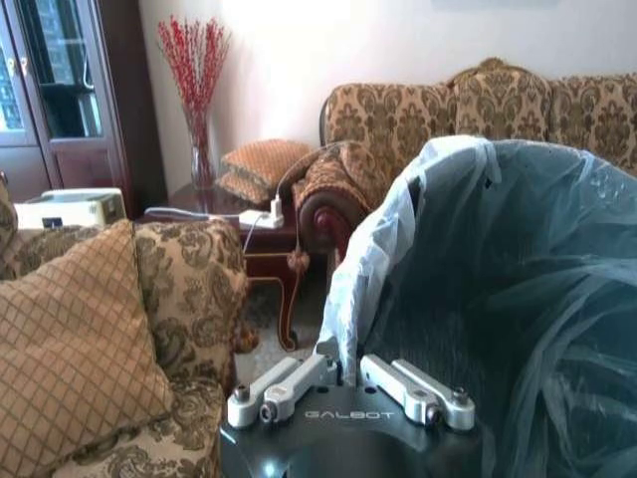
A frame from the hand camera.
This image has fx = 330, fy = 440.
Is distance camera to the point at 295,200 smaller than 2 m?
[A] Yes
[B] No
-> A
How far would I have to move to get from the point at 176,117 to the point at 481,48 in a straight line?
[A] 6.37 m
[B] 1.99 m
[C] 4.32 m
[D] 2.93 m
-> B
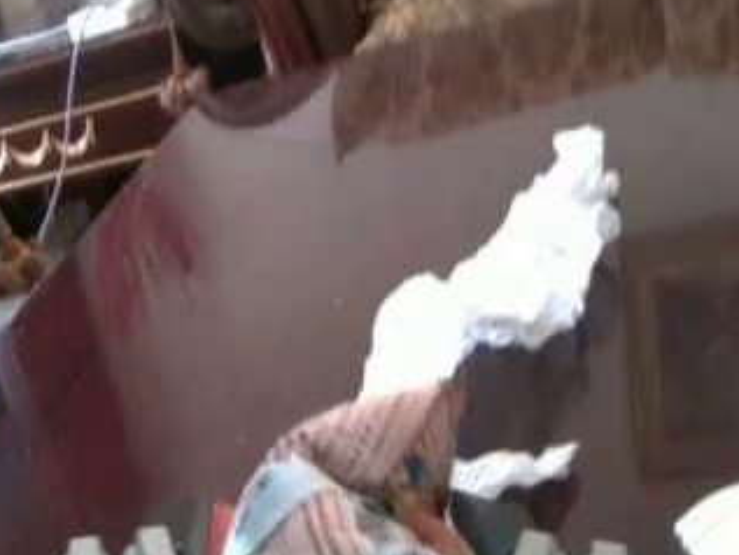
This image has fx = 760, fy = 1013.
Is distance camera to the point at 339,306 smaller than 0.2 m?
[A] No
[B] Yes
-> A
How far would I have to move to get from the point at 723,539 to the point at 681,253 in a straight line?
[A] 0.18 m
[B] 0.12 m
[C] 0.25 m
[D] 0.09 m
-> A
